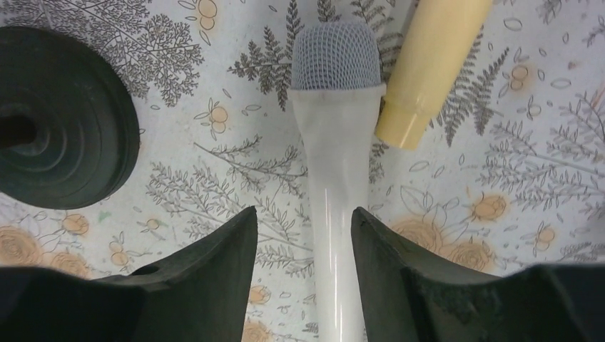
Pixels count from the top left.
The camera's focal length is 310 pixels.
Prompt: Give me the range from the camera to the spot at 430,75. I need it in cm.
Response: Roughly 15.1 cm

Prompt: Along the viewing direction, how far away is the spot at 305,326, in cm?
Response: Roughly 23.5 cm

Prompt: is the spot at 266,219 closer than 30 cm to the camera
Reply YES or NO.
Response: YES

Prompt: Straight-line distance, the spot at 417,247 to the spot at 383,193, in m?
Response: Roughly 0.109 m

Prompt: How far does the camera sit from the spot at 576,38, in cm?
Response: Roughly 16.8 cm

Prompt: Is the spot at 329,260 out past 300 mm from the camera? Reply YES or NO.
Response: NO

